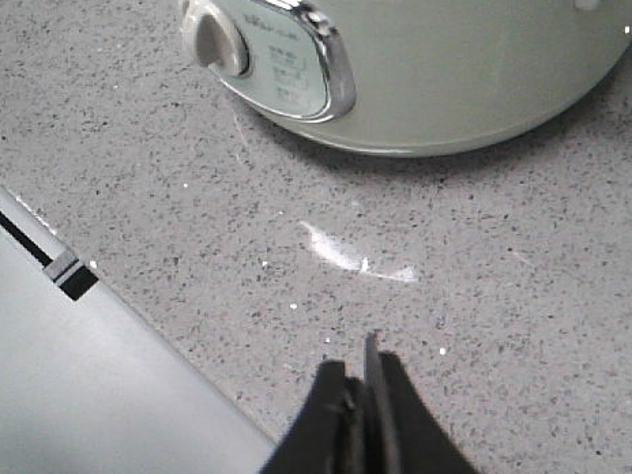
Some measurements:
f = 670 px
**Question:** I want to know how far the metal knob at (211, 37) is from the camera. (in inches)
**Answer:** 11.4 inches from the camera.

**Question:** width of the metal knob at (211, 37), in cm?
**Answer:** Maybe 3.8 centimetres.

